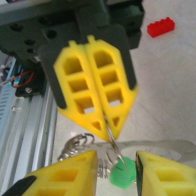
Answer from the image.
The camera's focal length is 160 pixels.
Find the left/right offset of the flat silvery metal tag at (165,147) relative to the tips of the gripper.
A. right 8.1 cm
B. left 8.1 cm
A. right 8.1 cm
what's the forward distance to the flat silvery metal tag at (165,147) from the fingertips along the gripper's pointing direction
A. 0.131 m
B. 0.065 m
A. 0.131 m
